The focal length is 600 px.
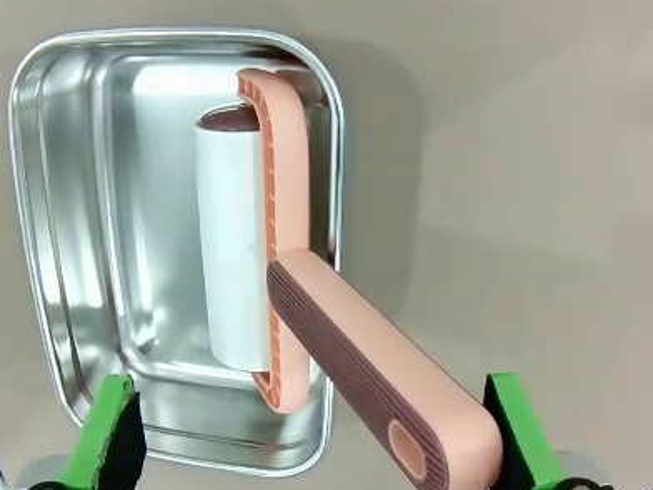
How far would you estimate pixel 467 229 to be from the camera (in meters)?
0.26

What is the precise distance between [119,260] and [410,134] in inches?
5.98

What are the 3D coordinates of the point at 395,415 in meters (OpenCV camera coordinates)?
(0.016, 0.041, 0.139)

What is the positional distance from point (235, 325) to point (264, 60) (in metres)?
0.11

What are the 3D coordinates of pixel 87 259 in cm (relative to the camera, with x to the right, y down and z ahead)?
(-11.3, 0.7, 27.1)

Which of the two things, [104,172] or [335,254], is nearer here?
[335,254]

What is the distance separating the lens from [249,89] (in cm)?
20.4

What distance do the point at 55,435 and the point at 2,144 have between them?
18.8 centimetres

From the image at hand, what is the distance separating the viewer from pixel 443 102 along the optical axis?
241 mm

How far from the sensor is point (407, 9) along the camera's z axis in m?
0.23

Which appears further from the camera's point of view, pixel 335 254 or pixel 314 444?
pixel 314 444

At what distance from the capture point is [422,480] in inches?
5.12

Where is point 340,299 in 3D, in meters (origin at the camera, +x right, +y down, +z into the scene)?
(0.004, 0.016, 0.182)

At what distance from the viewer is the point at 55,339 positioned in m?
0.25

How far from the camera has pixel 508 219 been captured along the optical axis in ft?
0.84

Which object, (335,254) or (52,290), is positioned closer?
(335,254)

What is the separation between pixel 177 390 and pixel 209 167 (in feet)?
0.43

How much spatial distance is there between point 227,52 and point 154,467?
250mm

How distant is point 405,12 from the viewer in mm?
229

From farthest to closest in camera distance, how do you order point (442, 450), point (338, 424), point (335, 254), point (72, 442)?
point (72, 442), point (338, 424), point (335, 254), point (442, 450)

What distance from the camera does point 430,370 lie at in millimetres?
146

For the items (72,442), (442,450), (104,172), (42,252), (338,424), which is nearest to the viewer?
(442,450)

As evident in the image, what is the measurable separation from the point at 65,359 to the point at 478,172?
0.20 meters
